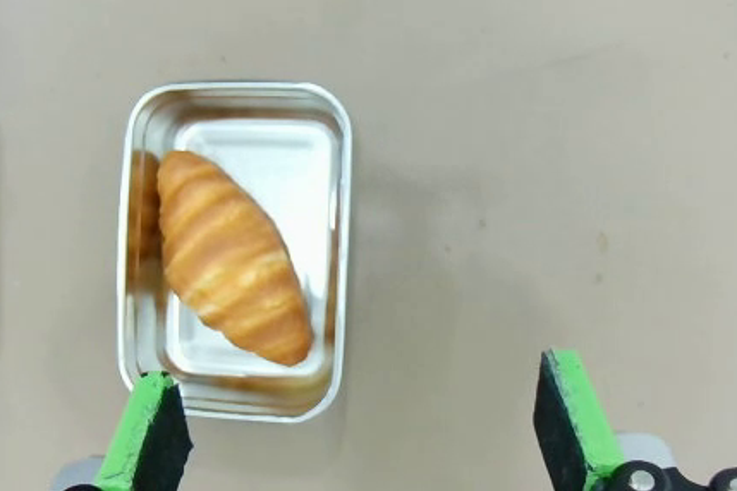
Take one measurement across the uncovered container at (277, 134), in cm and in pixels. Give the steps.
Actual size: about 19.7 cm
Endpoints: (226, 416), (239, 83)
Size in the image = sqrt((239 - 226)^2 + (416 - 83)^2) = 333 px
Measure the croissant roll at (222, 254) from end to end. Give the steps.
Actual size: about 12.9 cm
Endpoints: (158, 191), (310, 342)
Size in the image = sqrt((310 - 158)^2 + (342 - 191)^2) = 214 px
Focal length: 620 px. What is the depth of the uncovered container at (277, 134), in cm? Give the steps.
Depth = focal length * actual size / size in the image = 620 * 19.7 / 333 = 36.7 cm
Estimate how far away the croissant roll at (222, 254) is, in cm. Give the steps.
Depth = focal length * actual size / size in the image = 620 * 12.9 / 214 = 37.4 cm
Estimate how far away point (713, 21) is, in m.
0.373
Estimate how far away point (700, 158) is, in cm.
37.5
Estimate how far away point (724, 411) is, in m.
0.375
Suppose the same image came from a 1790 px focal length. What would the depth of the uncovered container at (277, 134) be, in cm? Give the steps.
Depth = focal length * actual size / size in the image = 1790 * 19.7 / 333 = 105.9 cm
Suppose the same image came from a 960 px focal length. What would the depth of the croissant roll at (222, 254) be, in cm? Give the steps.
Depth = focal length * actual size / size in the image = 960 * 12.9 / 214 = 57.9 cm
